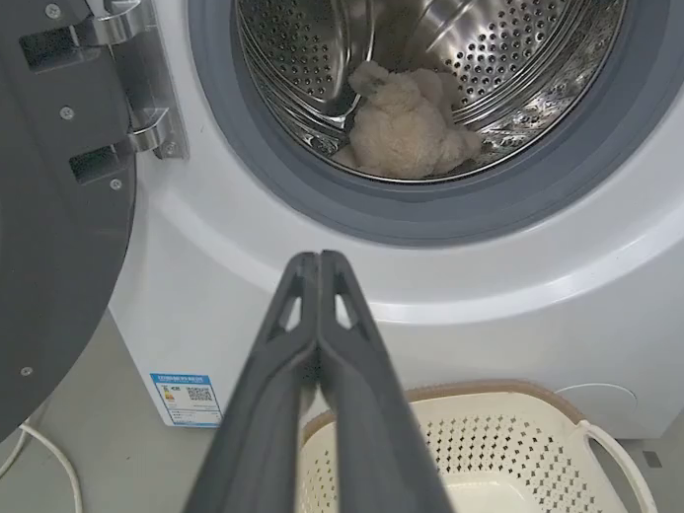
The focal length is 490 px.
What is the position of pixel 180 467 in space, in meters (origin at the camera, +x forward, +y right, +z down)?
(0.600, -0.204, 0.262)

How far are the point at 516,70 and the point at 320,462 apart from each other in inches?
22.84

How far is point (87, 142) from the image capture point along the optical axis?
0.29m

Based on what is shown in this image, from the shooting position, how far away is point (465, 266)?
43.6 centimetres

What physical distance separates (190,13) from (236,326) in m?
0.28

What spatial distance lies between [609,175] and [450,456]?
352 millimetres

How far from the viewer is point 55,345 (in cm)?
34.7

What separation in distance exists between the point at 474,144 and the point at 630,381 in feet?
1.06

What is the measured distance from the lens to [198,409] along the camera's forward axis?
0.58 metres

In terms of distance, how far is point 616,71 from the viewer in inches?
14.05

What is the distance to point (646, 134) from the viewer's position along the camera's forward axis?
348 millimetres

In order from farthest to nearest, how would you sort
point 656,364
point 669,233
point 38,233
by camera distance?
point 656,364 → point 669,233 → point 38,233

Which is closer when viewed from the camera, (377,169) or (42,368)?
(42,368)

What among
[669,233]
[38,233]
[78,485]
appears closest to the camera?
[38,233]

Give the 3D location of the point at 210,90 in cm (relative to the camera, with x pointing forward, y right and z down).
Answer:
(33.9, -9.7, -12.0)

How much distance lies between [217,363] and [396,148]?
0.31m

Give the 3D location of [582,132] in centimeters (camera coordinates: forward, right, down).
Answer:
(38.1, 19.0, -9.9)

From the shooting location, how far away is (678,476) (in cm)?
57.3

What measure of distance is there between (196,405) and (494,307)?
361 millimetres

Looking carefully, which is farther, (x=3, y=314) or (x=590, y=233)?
(x=590, y=233)

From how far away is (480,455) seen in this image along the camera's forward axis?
0.56 m

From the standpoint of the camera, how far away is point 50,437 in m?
0.64
